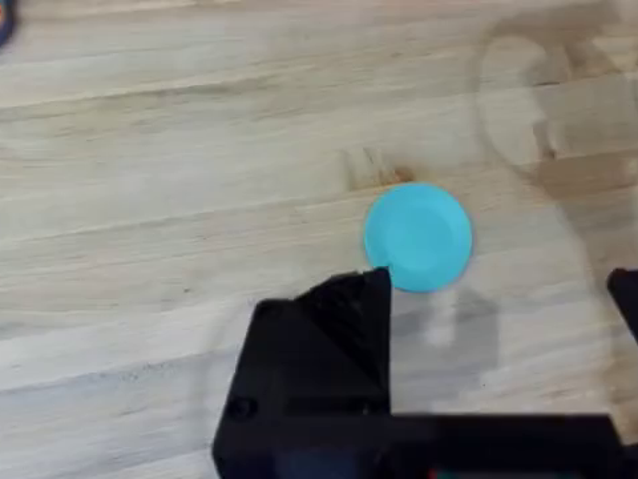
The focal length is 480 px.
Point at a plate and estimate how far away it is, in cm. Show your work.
Location: (416, 221)
Edge pixels: (418, 184), (418, 292)
Size in pixels = 292 - 184 = 108 px
Real size: about 11.4 cm
Depth = focal length * real size / size in pixels = 480 * 11.4 / 108 = 50.7 cm
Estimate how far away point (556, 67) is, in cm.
56.4
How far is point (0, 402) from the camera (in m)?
0.449
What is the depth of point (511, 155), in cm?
54.3
